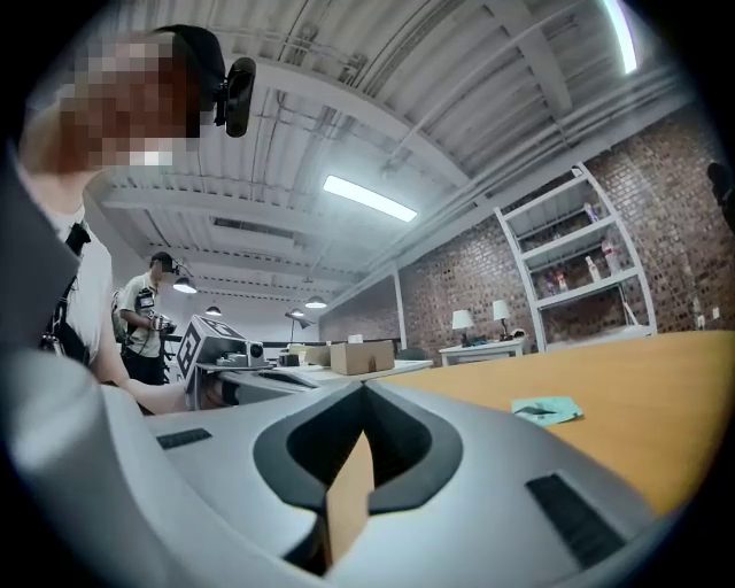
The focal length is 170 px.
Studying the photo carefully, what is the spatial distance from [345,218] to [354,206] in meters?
0.278

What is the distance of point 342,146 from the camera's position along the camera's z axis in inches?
62.28

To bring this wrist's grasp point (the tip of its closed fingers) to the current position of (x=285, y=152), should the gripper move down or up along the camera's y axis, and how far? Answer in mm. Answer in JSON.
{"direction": "up", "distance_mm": 1644}

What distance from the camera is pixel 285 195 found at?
2.133 metres

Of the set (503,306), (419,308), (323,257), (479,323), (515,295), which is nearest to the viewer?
(503,306)

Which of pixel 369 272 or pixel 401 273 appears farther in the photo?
pixel 369 272

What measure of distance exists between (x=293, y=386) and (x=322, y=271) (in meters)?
4.416

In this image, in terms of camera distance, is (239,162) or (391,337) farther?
(391,337)

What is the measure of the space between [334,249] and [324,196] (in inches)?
53.76

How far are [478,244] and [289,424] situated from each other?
2.629 metres

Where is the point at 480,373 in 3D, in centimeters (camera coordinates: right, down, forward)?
(37.0, 25.9, 46.8)

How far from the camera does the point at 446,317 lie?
242.1cm

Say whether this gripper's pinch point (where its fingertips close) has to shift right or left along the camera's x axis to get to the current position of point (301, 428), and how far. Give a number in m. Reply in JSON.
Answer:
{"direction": "left", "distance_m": 0.021}

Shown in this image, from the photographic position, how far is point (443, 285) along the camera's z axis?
250.6 centimetres

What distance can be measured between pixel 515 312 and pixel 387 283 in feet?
8.099

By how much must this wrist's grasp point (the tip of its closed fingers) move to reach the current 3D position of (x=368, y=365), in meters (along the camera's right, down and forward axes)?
(0.018, 0.256, 0.600)

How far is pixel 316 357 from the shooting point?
88.6cm

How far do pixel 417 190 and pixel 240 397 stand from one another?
2.759 metres

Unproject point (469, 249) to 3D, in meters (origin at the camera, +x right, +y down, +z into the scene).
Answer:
(1.445, -0.606, 2.172)

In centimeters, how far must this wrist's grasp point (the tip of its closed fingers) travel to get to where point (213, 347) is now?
16.0

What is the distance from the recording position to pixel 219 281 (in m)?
4.215

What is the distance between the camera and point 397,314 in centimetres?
335.2

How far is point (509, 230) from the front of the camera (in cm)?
124.5

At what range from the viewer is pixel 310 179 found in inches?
76.13

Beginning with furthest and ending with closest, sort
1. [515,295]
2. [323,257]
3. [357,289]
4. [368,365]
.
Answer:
[357,289]
[323,257]
[515,295]
[368,365]

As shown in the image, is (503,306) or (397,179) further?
(397,179)

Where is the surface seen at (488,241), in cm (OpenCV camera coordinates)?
(160.4, -67.1, 193.4)
